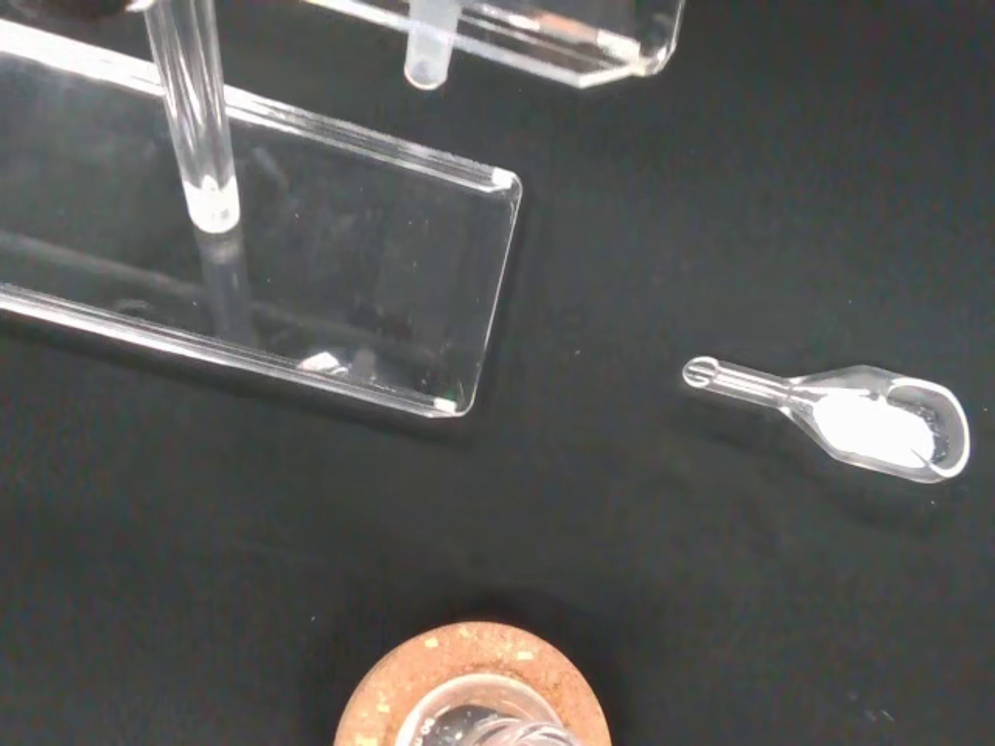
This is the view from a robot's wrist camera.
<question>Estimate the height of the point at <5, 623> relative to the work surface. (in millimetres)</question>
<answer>The point at <5, 623> is 0 mm above the work surface.</answer>
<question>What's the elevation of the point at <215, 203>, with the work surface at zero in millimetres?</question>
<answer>Measured up from the work surface, the point at <215, 203> is at 19 mm.</answer>
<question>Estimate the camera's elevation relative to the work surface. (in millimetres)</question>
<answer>The lens's height over the work surface is 309 mm.</answer>
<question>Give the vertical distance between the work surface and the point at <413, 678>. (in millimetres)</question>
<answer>The point at <413, 678> is 27 mm above the work surface.</answer>
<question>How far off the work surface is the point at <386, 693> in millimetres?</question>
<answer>Measured up from the work surface, the point at <386, 693> is at 26 mm.</answer>
